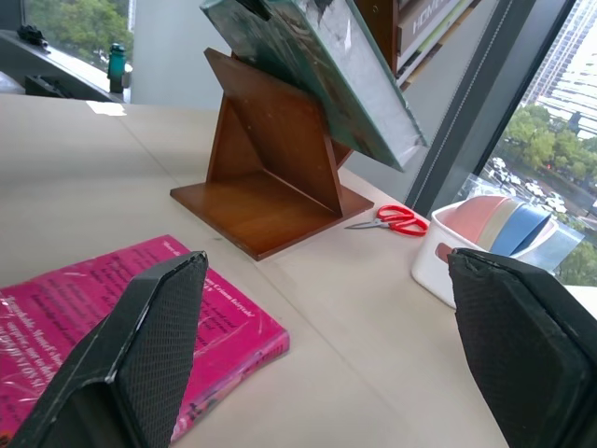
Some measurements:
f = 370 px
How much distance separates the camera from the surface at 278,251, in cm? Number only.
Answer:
43.9
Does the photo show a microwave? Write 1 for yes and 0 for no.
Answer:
0
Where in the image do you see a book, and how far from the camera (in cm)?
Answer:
317,65, 31.0 centimeters
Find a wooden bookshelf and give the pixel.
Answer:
270,177
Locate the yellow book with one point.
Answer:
Not found.
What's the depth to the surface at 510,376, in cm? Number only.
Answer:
7.2
